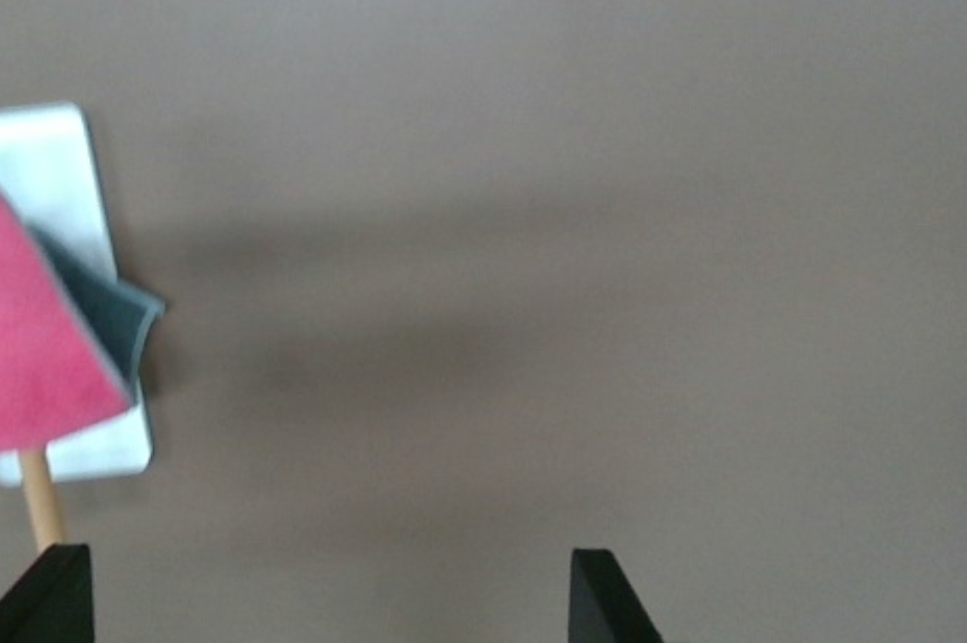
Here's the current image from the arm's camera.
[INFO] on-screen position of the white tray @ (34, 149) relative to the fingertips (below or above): above
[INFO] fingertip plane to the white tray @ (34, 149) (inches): 13.1
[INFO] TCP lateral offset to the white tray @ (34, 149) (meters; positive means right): -0.204
